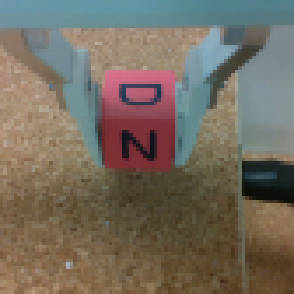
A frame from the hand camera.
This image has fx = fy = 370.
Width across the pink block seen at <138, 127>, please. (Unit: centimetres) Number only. 3.3
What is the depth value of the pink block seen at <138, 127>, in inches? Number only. 6.9
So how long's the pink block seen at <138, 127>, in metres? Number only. 0.048
